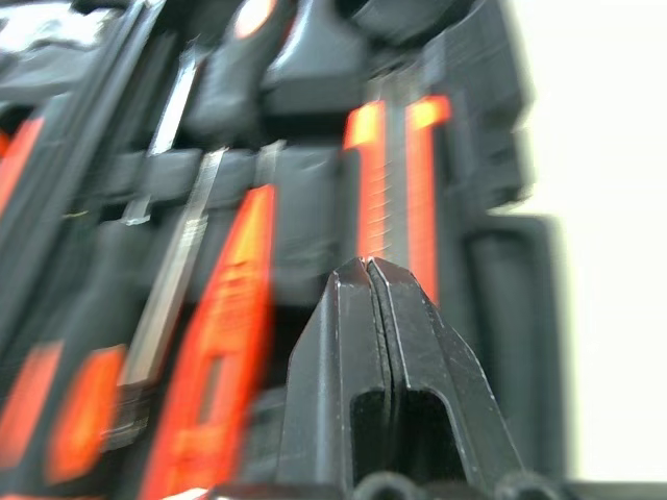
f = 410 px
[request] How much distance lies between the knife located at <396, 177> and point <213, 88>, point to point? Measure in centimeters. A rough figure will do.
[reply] 8 cm
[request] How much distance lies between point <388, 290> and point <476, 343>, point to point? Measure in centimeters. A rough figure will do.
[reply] 3 cm
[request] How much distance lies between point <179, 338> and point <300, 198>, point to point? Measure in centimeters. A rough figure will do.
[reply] 5 cm
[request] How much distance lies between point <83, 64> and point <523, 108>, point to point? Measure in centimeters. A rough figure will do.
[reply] 17 cm
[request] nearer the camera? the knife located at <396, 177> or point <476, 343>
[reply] point <476, 343>
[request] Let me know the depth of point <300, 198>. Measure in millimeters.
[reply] 118 mm
